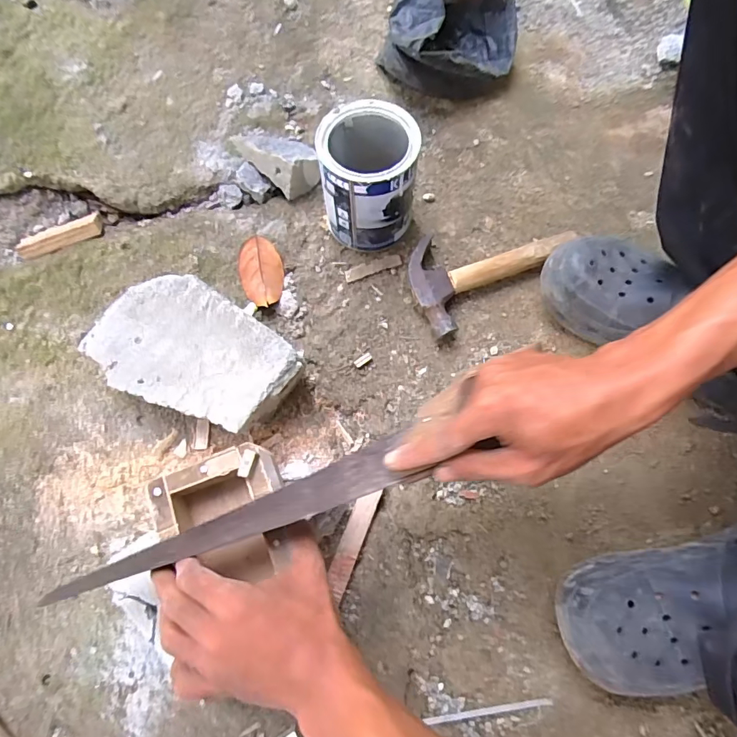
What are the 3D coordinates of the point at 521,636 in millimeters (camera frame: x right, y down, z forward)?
(155, 271, 455)

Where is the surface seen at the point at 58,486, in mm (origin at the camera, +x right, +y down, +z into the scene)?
(-341, 129, 495)

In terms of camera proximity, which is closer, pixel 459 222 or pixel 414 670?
pixel 414 670

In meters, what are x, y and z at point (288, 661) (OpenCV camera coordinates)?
(-0.051, 0.188, 0.288)

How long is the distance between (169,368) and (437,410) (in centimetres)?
27.6

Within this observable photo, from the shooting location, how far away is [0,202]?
25.43 inches

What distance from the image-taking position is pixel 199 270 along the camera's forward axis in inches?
22.51

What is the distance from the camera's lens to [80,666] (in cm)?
44.7

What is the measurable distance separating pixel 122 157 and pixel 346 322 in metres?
0.407

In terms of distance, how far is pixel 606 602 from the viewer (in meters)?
0.393

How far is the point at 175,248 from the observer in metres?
0.581

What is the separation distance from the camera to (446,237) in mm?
587

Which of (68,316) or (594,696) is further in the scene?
(68,316)

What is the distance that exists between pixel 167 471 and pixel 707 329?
496 mm

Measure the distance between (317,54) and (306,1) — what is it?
0.359 feet

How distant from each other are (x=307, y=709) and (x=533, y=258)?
19.51 inches

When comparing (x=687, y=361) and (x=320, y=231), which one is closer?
(x=687, y=361)

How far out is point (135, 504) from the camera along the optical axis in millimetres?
489

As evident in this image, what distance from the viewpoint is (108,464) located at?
1.636ft

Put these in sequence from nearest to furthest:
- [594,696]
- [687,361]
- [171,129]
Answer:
1. [687,361]
2. [594,696]
3. [171,129]

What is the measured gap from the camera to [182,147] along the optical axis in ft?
2.102

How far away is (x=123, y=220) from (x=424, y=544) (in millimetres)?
596

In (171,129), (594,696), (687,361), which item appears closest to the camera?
(687,361)
